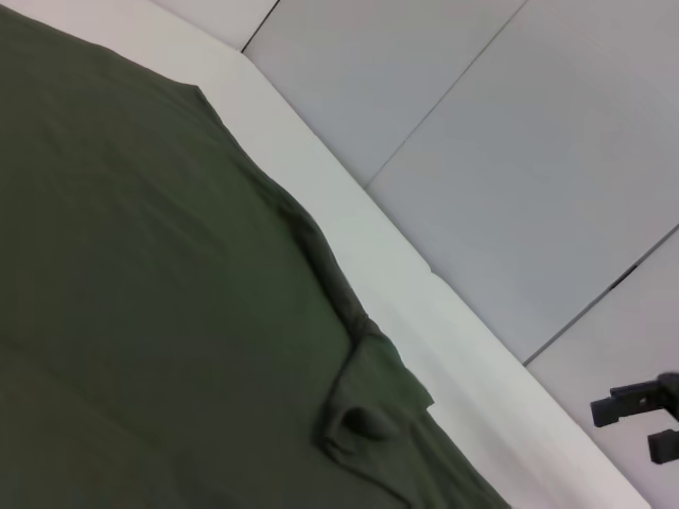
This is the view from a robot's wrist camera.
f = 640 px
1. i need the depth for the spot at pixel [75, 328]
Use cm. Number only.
35.1
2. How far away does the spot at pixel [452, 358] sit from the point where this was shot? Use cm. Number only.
71.7
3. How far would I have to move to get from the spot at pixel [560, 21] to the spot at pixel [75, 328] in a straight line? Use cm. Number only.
79.8
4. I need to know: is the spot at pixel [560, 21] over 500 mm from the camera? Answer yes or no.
yes
